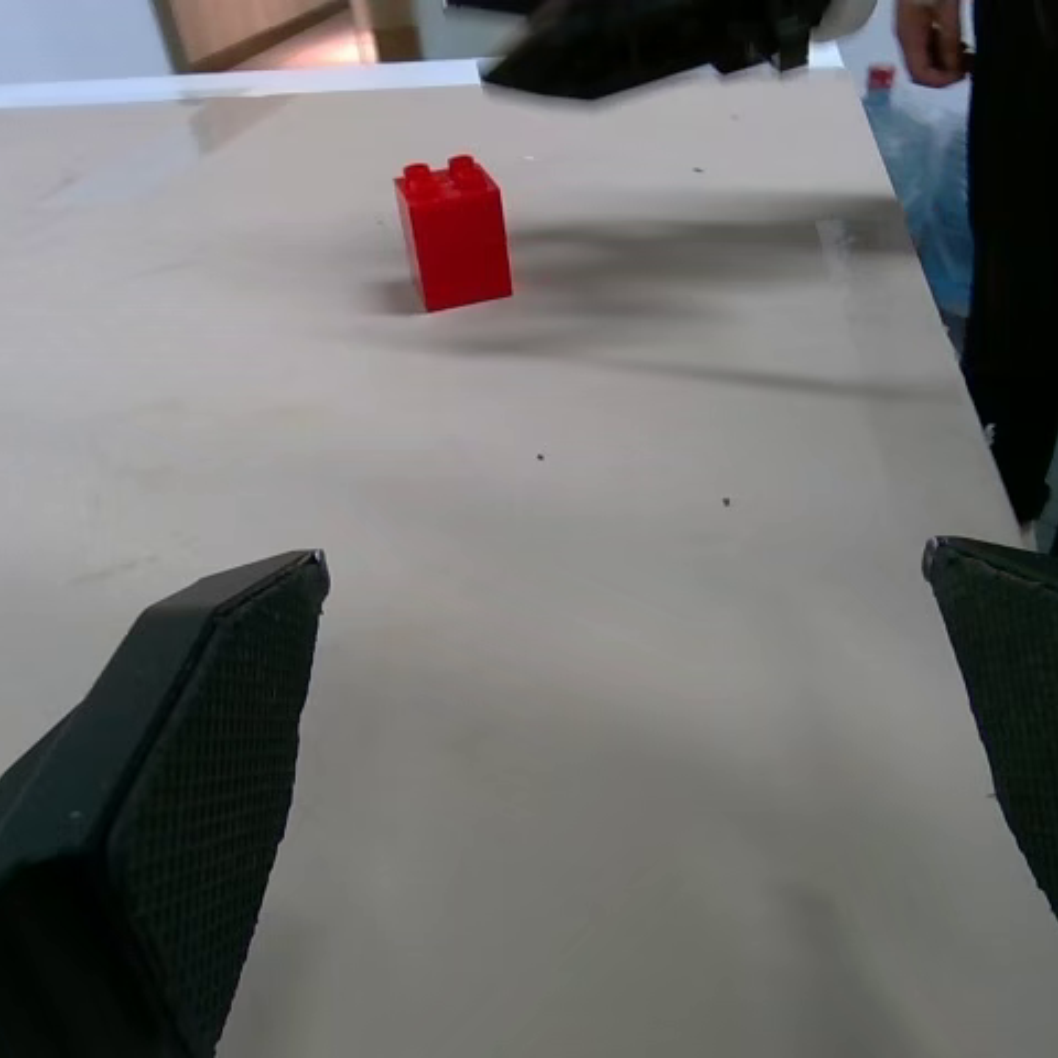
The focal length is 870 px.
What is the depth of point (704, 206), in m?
0.355
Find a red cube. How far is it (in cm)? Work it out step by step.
Location: (450, 208)
Edges: (444, 170), (468, 302)
Apparent span = √((468 − 444)² + (302 − 170)²) = 134 px
Real span ≈ 4.3 cm
Depth = focal length × real span ÷ apparent span = 870 × 4.3 ÷ 134 = 27.9 cm
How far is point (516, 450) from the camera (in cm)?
22.7
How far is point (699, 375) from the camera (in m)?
0.250
